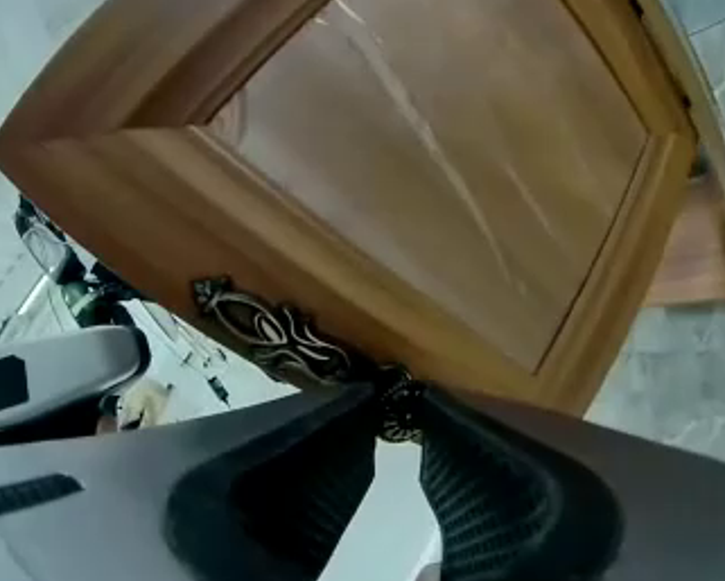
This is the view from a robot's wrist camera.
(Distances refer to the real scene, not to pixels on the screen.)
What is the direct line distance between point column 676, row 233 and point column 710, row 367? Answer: ~0.214 m
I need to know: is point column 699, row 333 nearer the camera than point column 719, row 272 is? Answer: No
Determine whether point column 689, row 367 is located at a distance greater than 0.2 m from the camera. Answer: Yes
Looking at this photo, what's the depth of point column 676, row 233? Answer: ~0.379 m
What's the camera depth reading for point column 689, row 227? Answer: ~0.361 m
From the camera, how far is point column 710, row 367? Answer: ~0.365 m
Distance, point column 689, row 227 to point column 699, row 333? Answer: ~0.177 m
